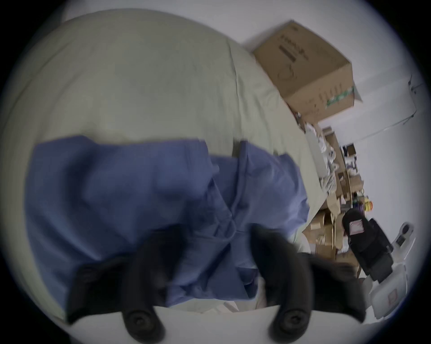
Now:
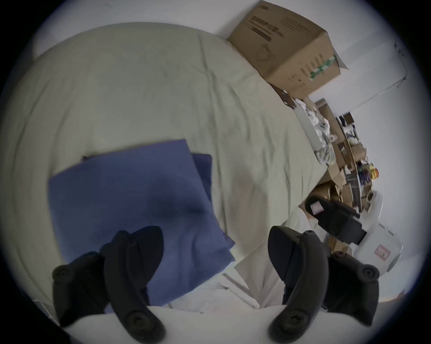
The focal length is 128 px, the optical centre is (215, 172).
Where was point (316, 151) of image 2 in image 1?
[321, 178]
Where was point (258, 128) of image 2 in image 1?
[278, 144]
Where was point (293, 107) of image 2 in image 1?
[305, 131]
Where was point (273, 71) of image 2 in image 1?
[292, 92]
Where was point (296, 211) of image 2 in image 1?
[300, 236]
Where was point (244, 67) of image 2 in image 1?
[266, 82]
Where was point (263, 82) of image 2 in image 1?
[282, 101]
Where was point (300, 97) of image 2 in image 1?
[311, 122]
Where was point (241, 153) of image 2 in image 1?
hidden
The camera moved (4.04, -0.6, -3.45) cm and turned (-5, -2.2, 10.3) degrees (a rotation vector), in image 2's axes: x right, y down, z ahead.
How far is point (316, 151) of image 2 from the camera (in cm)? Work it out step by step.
Match in image 1: (321, 178)
Lens distortion: too large to triangulate
Depth ≈ 56.3 cm
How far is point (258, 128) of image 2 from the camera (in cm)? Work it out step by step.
Match in image 1: (278, 144)
Lens distortion: too large to triangulate
Depth ≈ 32.8 cm
